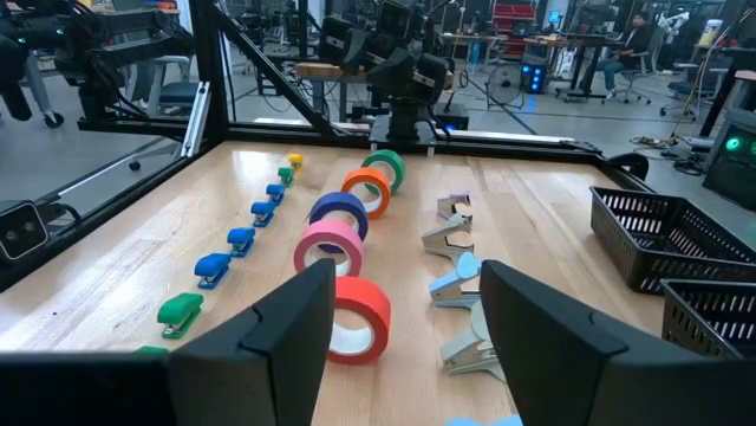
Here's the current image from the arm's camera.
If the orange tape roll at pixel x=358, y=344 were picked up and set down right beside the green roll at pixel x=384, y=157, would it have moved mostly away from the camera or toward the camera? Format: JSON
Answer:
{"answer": "away from the camera"}
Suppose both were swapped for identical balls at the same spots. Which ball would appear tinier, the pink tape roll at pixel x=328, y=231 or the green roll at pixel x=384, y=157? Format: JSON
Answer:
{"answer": "the green roll"}
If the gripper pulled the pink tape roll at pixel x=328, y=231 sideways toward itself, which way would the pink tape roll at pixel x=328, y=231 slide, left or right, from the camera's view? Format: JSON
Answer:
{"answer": "right"}
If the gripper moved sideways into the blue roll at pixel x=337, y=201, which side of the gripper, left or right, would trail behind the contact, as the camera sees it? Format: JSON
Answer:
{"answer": "right"}
